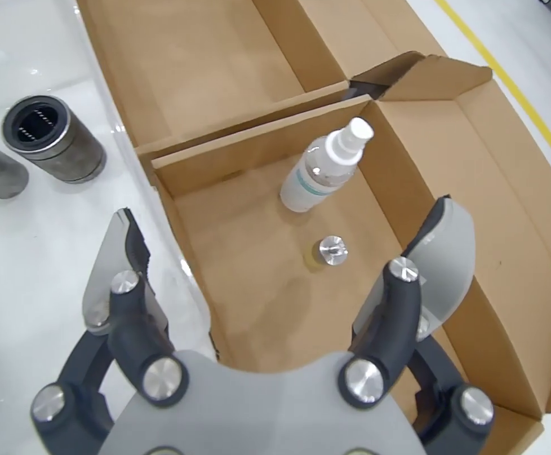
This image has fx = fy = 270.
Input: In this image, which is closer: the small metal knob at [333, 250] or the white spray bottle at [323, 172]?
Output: The white spray bottle.
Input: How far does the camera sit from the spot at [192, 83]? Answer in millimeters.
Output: About 288 millimeters.
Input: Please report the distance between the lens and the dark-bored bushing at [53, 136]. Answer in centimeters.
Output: About 18.8 centimeters.
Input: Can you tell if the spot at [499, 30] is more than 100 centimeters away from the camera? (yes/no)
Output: Yes.
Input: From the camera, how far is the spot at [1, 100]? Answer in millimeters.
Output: About 243 millimeters.
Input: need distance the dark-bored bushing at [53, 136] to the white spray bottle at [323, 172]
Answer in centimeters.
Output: About 20.2 centimeters.
